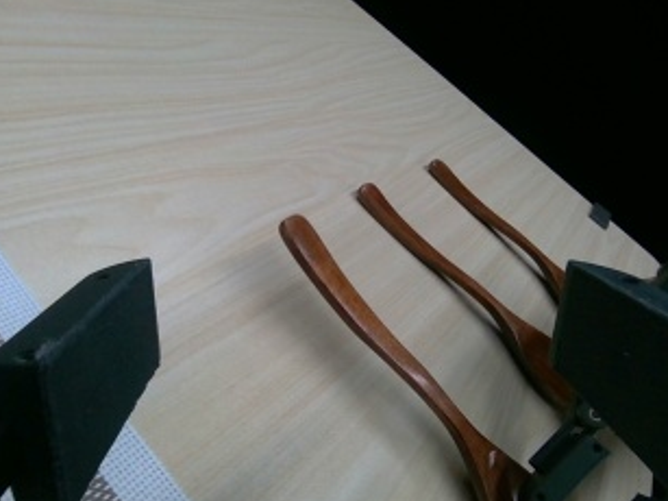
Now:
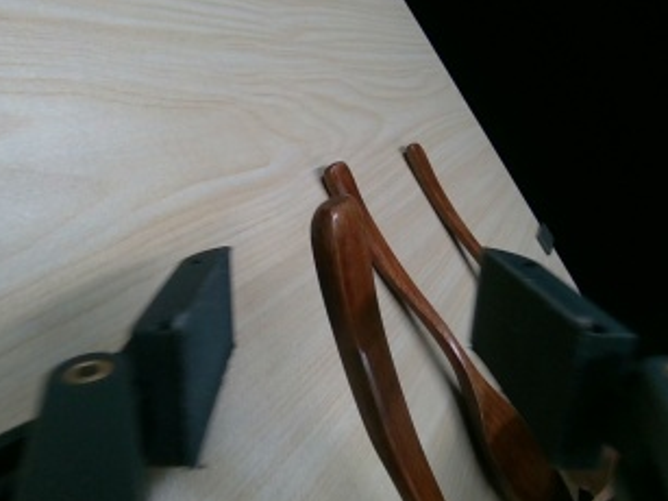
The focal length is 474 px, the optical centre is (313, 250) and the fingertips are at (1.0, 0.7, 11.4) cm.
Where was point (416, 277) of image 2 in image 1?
[450, 256]
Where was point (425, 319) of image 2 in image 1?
[464, 285]
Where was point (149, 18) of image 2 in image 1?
[221, 124]
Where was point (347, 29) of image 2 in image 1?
[365, 91]
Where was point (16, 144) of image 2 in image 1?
[167, 206]
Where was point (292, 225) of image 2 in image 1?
[338, 229]
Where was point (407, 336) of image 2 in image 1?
[446, 296]
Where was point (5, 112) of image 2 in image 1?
[159, 191]
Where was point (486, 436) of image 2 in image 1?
[529, 363]
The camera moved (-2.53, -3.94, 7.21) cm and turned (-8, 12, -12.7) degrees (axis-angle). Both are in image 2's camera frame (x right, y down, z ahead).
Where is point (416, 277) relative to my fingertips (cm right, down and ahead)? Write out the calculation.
Match in image 1: (450, 256)
Lens distortion: small
Corrected for the turn = (450, 256) rotated by (8, -12, 12.7) degrees = (351, 209)
Parallax in y = 209 - 277 = -68 px
Pixels from centre = 209 - 250 = -41 px
Depth = (focal length * move down - pixels from centre * move ahead) / parallax = (474 * (-3.94) - (-41) * 7.21) / (-68) = (-1867.56 - (-295.61)) / (-68) = -1571.95 / (-68) = 23.1 cm
Right of the camera = (x - centre x) * depth / focal length = (416 - 313) * 23.1 / 474 = 5.0 cm
Down from the camera = (y - centre y) * depth / focal length = (277 - 250) * 23.1 / 474 = 1.3 cm
From the fingertips = (right, down, depth) - fingertips = (5.0, 1.3, 23.1) - (1.0, 0.7, 11.4) = (4.0, 0.6, 11.7) cm
Would the fingertips close on that exact spot? no
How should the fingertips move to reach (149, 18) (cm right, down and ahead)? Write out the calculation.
Match in image 1: (221, 124)
Lens distortion: small
Corrected for the turn = (221, 124) rotated by (8, -12, 12.7) degrees = (147, 9)
Parallax in y = 9 - 18 = -9 px, too small to triangulate
Depth by eye ≈ 16.9 cm
Right of the camera = (x - centre x) * depth / focal length = (149 - 313) * 16.9 / 474 = -5.8 cm
Down from the camera = (y - centre y) * depth / focal length = (18 - 250) * 16.9 / 474 = -8.3 cm
From the fingertips = (right, down, depth) - fingertips = (-5.8, -8.3, 16.9) - (1.0, 0.7, 11.4) = (-6.8, -9.0, 5.5) cm
Would the fingertips close on that exact spot? no
